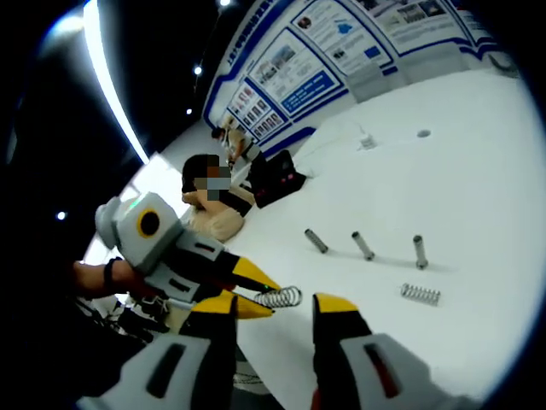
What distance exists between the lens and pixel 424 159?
25.7 centimetres

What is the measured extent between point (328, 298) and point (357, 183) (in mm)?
360

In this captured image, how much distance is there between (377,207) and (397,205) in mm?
40

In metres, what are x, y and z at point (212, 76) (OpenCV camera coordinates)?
(-1.244, -2.638, 2.603)

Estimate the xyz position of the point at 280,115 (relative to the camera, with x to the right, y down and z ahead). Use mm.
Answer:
(76, -1628, 2739)

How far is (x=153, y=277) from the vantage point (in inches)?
5.50

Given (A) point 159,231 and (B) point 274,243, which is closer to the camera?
(A) point 159,231

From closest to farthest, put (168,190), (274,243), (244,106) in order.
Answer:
1. (274,243)
2. (244,106)
3. (168,190)

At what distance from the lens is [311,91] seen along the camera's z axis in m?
2.017

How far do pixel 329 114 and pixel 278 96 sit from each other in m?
0.857

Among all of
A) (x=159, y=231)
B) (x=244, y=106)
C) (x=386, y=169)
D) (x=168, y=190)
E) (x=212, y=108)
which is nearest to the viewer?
(x=159, y=231)

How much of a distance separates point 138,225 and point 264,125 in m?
3.445

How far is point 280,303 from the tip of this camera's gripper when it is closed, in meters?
0.013

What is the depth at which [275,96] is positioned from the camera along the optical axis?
7.925 ft

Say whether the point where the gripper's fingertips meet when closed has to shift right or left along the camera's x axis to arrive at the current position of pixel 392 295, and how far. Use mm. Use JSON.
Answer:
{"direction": "right", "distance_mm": 139}

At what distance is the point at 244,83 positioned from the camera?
2451 mm

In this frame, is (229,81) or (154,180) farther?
(154,180)

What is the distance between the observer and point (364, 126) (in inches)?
22.36

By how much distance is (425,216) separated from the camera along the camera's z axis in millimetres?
198

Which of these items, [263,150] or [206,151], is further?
[206,151]

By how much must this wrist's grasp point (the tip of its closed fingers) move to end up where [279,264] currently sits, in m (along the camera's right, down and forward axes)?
(0.004, 0.054, 0.257)

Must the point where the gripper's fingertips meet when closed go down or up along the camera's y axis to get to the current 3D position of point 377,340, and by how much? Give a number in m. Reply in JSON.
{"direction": "up", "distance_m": 0.017}

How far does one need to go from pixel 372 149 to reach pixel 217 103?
12.739 feet

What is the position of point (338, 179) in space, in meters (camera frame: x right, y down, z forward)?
(0.167, -0.085, 0.454)

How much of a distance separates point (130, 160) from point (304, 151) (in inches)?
171.48

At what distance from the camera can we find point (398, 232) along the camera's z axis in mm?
222

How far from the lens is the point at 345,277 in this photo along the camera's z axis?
244 mm
